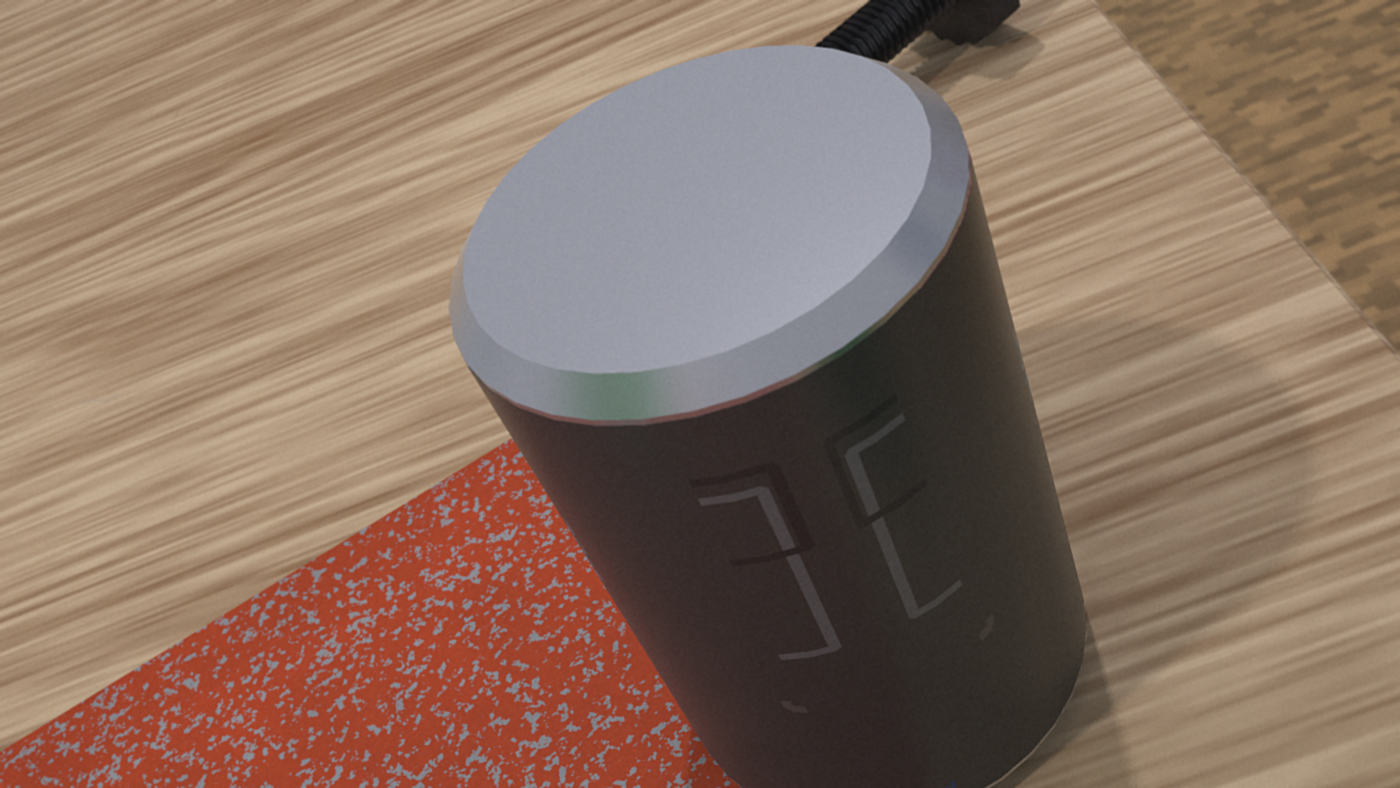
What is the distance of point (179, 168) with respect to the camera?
497mm

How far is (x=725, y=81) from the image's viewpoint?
21.3 centimetres

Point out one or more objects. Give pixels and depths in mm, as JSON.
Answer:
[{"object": "bolt", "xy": [911, 18], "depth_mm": 374}]

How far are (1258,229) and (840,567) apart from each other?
16.5 cm

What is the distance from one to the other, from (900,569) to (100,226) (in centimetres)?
37.4

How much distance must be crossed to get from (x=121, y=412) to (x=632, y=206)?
25.9cm

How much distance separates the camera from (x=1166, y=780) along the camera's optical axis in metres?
0.24

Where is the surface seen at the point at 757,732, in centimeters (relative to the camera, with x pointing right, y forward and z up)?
(0.9, 22.8, -5.3)

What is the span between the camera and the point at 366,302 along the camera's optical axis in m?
0.41

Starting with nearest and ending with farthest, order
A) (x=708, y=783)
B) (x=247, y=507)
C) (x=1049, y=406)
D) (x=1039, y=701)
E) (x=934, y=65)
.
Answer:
(x=1039, y=701)
(x=708, y=783)
(x=1049, y=406)
(x=247, y=507)
(x=934, y=65)

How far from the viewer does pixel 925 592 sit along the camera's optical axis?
0.670 feet

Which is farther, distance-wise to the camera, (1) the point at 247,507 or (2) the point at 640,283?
(1) the point at 247,507

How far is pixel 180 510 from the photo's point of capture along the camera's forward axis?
14.49 inches

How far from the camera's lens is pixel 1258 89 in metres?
1.32

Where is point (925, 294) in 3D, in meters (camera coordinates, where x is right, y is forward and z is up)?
(0.027, 0.178, 0.012)

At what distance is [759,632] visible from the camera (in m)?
0.20

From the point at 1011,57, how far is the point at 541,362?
241 mm

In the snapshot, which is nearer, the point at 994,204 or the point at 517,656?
the point at 517,656
